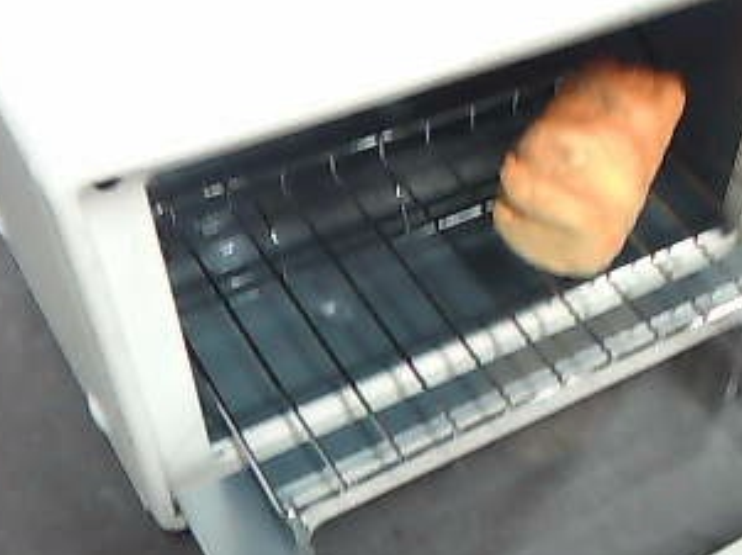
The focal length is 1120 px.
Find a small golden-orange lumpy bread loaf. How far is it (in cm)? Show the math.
Position in the image: (578, 173)
Edges: (540, 265), (622, 64)
Span in the image = sqrt((622 - 540)**2 + (265 - 64)**2) = 217 px
Physical span ~ 8.8 cm
Depth = focal length * physical span / span in the image = 1120 * 8.8 / 217 = 45.4 cm
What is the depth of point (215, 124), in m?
0.302
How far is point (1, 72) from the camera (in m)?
0.310
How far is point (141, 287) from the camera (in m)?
0.324
